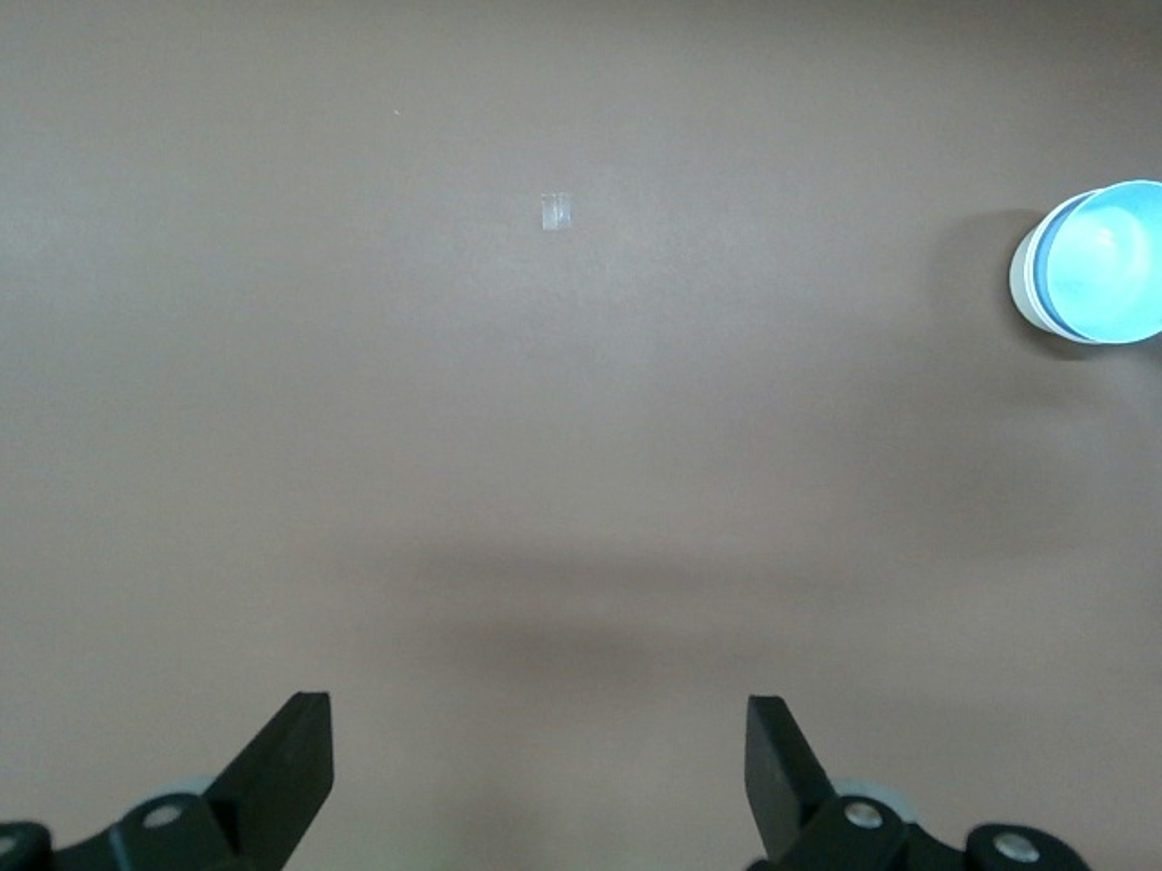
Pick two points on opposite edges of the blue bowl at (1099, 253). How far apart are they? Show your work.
True size: about 11.4 cm
Edge pixels: (1097, 191), (1097, 342)
Size in pixels = 342 - 191 = 151 px
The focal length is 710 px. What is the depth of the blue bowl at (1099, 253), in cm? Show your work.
Distance from the camera = focal length * true size / size in pixels = 710 * 11.4 / 151 = 53.6 cm
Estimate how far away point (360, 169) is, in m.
0.601
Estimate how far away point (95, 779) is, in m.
0.671
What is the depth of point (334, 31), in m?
0.590
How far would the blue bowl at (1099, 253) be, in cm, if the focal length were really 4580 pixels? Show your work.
Distance from the camera = focal length * true size / size in pixels = 4580 * 11.4 / 151 = 345.8 cm
